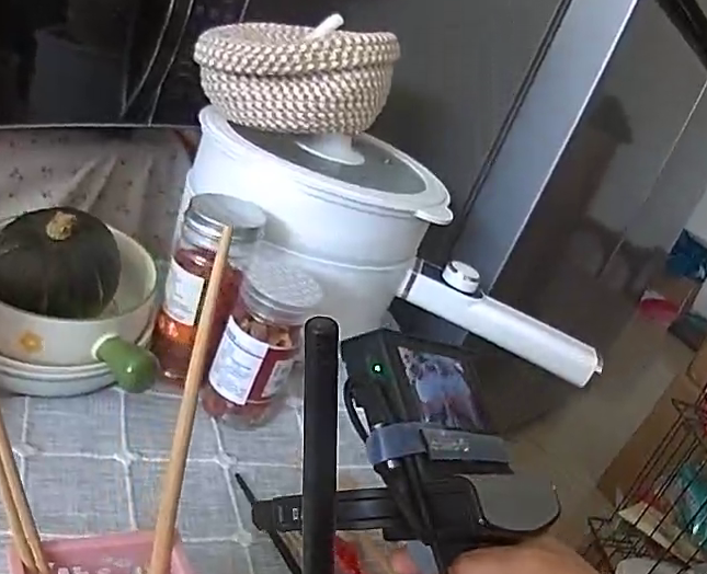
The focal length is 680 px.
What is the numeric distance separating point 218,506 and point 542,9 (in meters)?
0.61

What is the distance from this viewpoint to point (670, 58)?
776 millimetres

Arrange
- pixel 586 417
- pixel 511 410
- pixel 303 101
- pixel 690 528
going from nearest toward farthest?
pixel 303 101
pixel 690 528
pixel 511 410
pixel 586 417

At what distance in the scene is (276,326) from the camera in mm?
478

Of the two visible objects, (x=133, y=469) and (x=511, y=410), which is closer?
(x=133, y=469)

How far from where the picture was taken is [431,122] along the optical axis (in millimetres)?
788

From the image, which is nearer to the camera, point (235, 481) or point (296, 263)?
point (235, 481)

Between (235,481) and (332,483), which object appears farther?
(235,481)

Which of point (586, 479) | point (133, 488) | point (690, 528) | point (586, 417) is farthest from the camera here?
point (586, 417)

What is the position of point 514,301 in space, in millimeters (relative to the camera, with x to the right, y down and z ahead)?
(204, 14, 844)

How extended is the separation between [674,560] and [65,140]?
81.2 centimetres

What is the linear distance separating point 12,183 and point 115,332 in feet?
1.02

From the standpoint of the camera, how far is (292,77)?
540mm

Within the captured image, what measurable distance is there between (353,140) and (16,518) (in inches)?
20.70

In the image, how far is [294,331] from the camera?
0.49 metres

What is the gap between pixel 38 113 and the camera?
60.0cm

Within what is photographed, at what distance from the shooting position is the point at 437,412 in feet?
1.14

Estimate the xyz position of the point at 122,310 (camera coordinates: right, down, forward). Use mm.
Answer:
(-176, 13, 495)

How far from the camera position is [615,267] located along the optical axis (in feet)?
3.78

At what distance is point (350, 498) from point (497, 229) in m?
0.48

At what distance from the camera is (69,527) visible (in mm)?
366

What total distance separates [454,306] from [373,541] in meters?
0.26

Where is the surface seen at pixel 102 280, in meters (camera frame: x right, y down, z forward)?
(-0.179, -0.010, 0.464)
